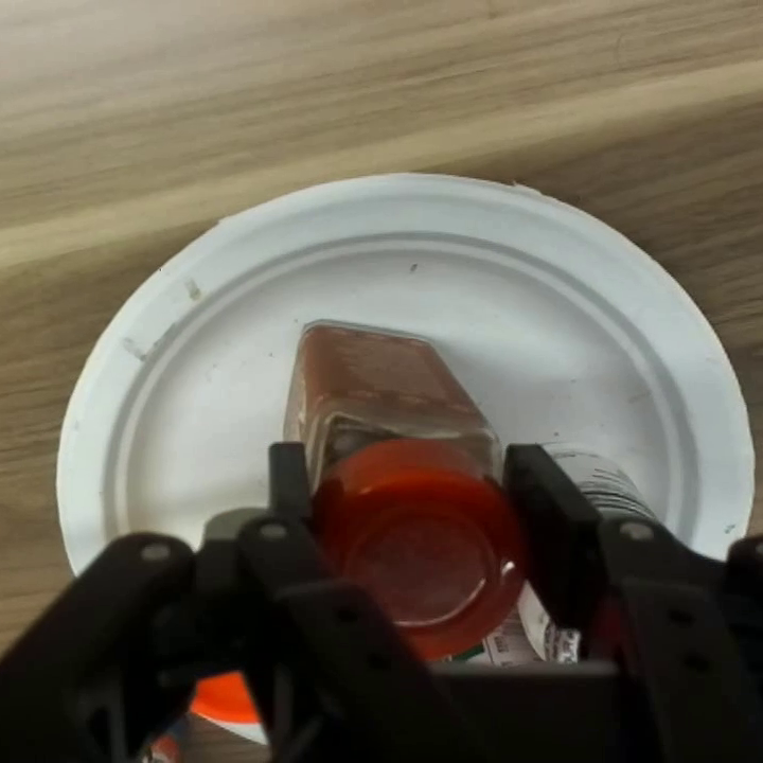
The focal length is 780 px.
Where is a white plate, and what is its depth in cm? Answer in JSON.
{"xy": [459, 261], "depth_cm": 22.8}
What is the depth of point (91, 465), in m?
0.25
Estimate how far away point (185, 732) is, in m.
0.32
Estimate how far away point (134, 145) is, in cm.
22.7
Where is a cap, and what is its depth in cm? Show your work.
Location: (417, 522)
Opposite edges: (352, 454), (500, 622)
Size in pixels = sqrt((500 - 352)^2 + (622 - 454)^2) = 224 px
Physical size ≈ 4.4 cm
Distance = focal length * physical size / size in pixels = 780 * 4.4 / 224 = 15.3 cm
